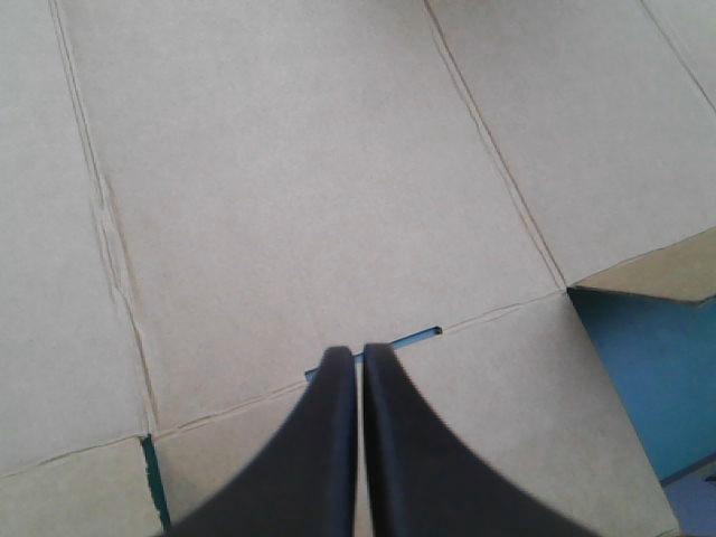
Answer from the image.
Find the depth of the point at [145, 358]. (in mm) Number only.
214
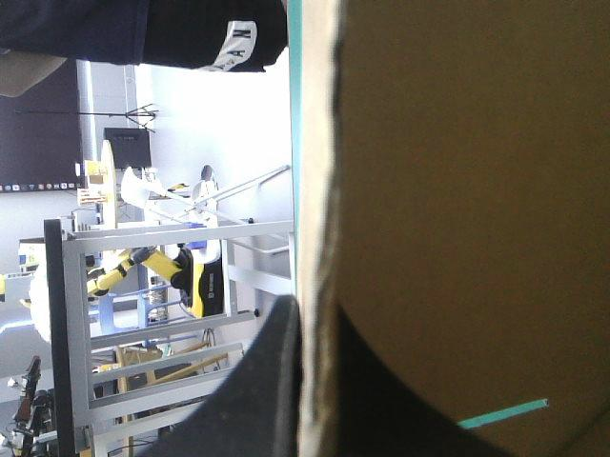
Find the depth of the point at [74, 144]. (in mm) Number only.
4070
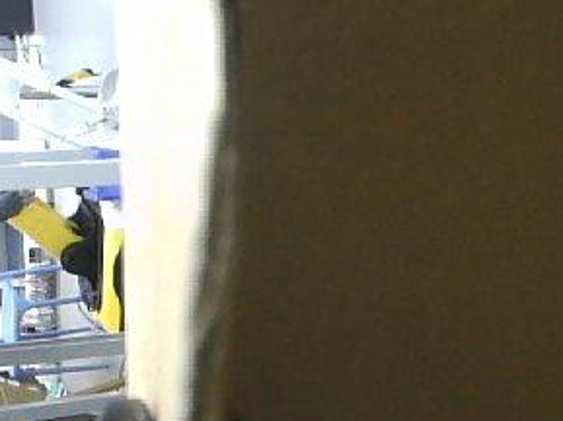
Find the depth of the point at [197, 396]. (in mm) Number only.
91
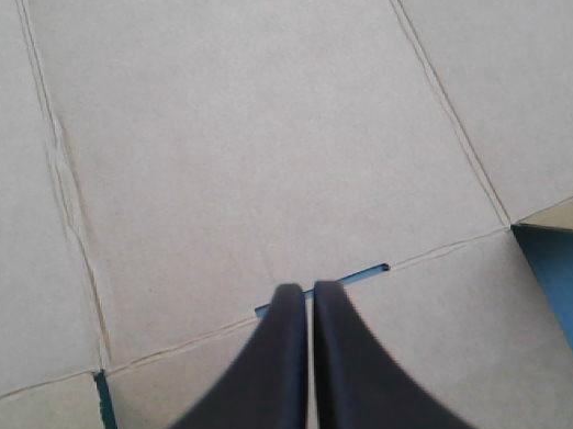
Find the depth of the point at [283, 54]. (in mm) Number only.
252
